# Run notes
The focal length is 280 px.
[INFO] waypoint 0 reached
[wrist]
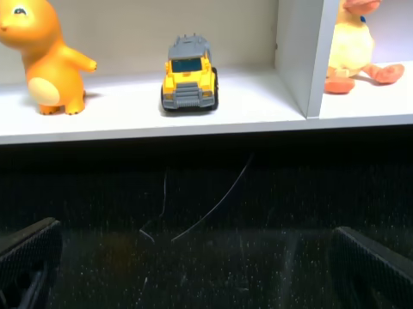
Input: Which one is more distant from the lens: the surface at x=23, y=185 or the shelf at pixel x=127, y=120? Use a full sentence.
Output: Measured from the camera, the farther of the surface at x=23, y=185 and the shelf at pixel x=127, y=120 is the surface at x=23, y=185.
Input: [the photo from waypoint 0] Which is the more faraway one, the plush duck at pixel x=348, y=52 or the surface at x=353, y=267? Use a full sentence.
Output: In terms of distance to the camera, between the plush duck at pixel x=348, y=52 and the surface at x=353, y=267 the larger belongs to the plush duck at pixel x=348, y=52.
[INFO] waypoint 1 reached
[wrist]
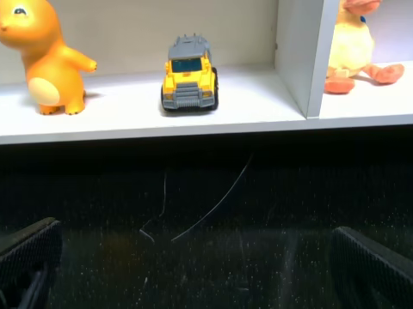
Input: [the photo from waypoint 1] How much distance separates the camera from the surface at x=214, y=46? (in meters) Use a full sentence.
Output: Measured from the camera, the surface at x=214, y=46 is 0.446 metres away.
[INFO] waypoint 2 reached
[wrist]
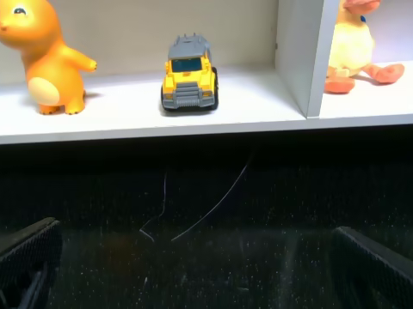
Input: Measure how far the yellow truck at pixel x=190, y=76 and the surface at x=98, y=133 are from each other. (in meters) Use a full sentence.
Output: Measured in 3D, the distance from the yellow truck at pixel x=190, y=76 to the surface at x=98, y=133 is 0.121 metres.
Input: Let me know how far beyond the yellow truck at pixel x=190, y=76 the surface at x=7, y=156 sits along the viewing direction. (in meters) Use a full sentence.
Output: The front-to-back separation from the yellow truck at pixel x=190, y=76 back to the surface at x=7, y=156 is 0.142 metres.
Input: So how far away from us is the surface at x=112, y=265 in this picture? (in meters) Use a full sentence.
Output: From where the picture was taken, the surface at x=112, y=265 is about 0.262 metres away.
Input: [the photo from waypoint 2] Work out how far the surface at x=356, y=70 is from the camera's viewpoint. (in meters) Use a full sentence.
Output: The depth of the surface at x=356, y=70 is 0.368 metres.
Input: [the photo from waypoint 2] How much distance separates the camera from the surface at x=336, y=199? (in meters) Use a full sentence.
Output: Seen from the camera, the surface at x=336, y=199 lies at a depth of 0.326 metres.
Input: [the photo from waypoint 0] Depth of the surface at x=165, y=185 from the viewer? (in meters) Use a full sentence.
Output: The z-distance from the camera to the surface at x=165, y=185 is 0.361 metres.
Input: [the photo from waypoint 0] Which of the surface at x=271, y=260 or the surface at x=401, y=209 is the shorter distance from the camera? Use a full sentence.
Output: Of the two, the surface at x=271, y=260 and the surface at x=401, y=209, the one nearest the camera is the surface at x=271, y=260.
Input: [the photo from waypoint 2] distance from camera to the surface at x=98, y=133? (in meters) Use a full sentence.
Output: The photo places the surface at x=98, y=133 at a depth of 0.307 metres.
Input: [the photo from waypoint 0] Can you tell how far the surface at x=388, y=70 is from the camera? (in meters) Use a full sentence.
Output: Along the camera's viewing axis, the surface at x=388, y=70 is 0.350 metres out.
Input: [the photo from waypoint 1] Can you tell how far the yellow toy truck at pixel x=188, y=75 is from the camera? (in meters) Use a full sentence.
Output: The depth of the yellow toy truck at pixel x=188, y=75 is 0.296 metres.
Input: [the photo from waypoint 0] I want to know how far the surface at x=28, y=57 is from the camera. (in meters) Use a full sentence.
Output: The surface at x=28, y=57 sits 0.298 metres from the camera.
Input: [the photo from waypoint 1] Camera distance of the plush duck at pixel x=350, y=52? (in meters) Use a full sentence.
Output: Seen from the camera, the plush duck at pixel x=350, y=52 lies at a depth of 0.353 metres.
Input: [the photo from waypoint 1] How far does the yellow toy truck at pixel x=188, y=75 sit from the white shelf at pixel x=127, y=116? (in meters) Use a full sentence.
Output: The white shelf at pixel x=127, y=116 and the yellow toy truck at pixel x=188, y=75 sit about 0.091 metres from each other.
